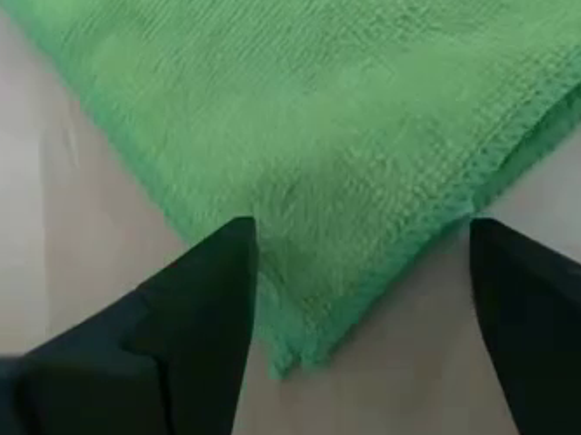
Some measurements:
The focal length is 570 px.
Find how much the green towel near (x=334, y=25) is above or below the end effector axis, per the wrist camera.
Answer: To line the gripper up with the green towel in its own frame, it must move 4.1 cm up.
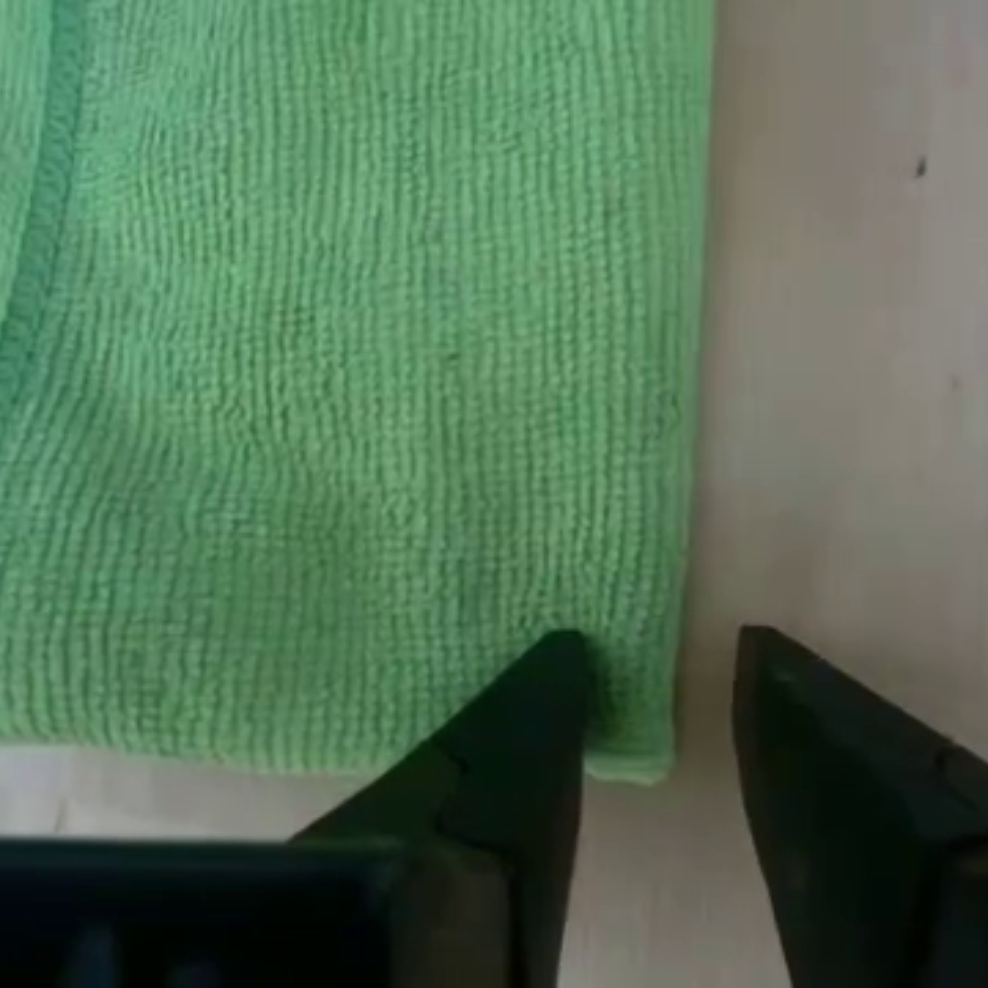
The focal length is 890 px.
Find how much the green towel near (x=187, y=314) is above or below the end effector axis, per the wrist camera.
Answer: To line the gripper up with the green towel near (x=187, y=314) in its own frame, it must move 3.9 cm up.
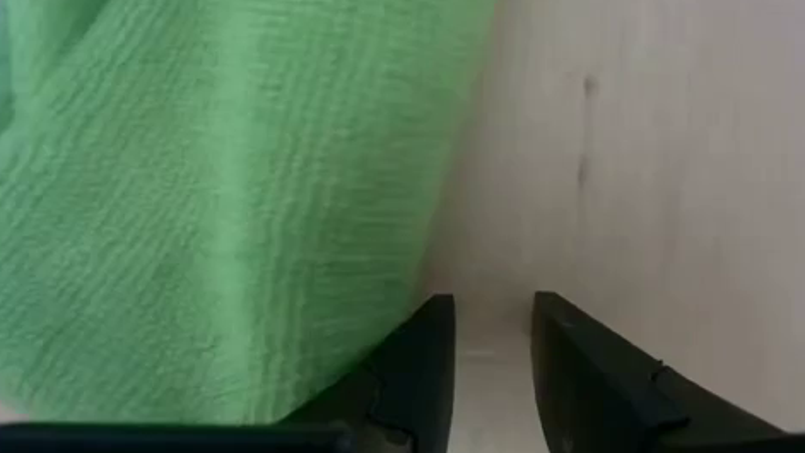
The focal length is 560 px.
Find how much the green towel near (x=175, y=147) is above or below the end effector axis, per the wrist camera.
Answer: To line the gripper up with the green towel in its own frame, it must move 3.2 cm up.
